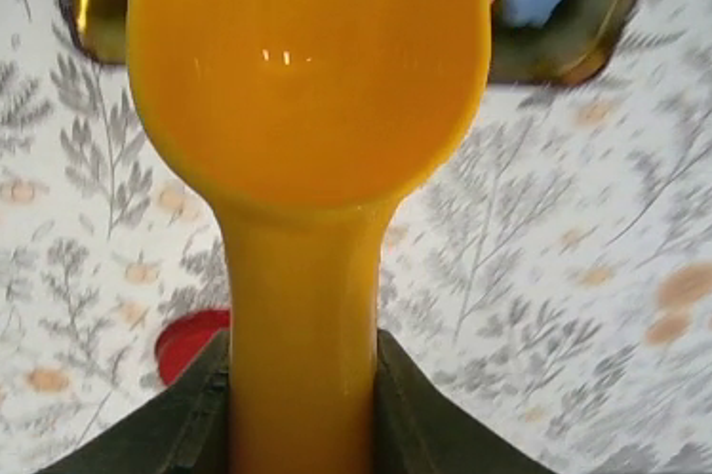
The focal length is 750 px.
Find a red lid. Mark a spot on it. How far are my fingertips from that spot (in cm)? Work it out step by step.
Where the fingertips would meet: at (306, 345), depth ≈ 14.9 cm
Red lid: at (183, 339), depth ≈ 37.1 cm
Forward = object depth − fingertip depth = 37.1 − 14.9 = 22.2 cm
Right of the fingertips ≈ -6.3 cm
Down from the fingertips ≈ 2.6 cm
Straight-line distance = √(forward² + right² + down²) = √(22.2² + (-6.3)² + 2.6²) = 23.2 cm
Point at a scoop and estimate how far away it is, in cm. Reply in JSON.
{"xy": [309, 21], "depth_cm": 10.6}
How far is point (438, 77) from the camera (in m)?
0.105
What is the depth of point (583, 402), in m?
0.507
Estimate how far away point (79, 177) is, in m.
0.303
